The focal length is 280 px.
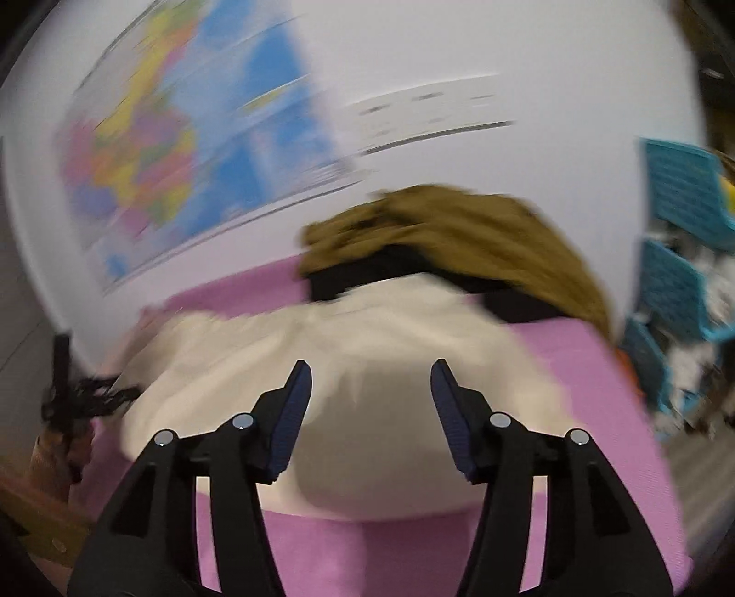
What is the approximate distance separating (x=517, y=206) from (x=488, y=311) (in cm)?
15.9

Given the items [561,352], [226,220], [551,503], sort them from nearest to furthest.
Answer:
[551,503], [561,352], [226,220]

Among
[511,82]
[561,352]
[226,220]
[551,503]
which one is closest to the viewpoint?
[551,503]

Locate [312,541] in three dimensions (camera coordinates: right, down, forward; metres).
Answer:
(-0.037, 0.159, 0.138)

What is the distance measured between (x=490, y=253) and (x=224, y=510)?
12.01 inches

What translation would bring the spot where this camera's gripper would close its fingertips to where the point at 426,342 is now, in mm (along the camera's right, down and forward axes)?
(46, -5, 97)

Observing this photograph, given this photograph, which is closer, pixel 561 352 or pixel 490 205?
pixel 561 352

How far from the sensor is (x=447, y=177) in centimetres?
42.0

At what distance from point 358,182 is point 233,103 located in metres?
0.277

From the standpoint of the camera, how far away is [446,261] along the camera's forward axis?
0.300 metres

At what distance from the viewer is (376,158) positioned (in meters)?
0.414

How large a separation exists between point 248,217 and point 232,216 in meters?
0.038

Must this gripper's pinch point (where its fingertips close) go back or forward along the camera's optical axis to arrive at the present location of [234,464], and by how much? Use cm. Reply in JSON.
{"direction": "back", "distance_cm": 7.3}

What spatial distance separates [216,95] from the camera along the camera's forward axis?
35.4cm

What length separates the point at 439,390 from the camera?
4.03 inches

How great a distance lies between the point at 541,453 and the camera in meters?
0.063

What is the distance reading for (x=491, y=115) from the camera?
0.345m

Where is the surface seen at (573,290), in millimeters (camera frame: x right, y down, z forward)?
(216, -14, 243)

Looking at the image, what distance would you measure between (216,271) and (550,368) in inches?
24.63

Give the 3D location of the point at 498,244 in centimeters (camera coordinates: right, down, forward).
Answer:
(13.9, -6.3, 27.7)

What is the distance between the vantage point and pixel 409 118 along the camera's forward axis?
0.370 m

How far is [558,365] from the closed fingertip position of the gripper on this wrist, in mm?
179

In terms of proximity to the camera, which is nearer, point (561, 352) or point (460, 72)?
point (561, 352)

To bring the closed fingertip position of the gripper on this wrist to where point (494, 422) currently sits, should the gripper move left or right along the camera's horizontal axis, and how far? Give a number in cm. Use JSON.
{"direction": "right", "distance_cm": 3.6}

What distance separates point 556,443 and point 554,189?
0.495m

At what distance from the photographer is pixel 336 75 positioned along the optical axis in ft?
1.107

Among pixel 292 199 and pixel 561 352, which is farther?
pixel 292 199
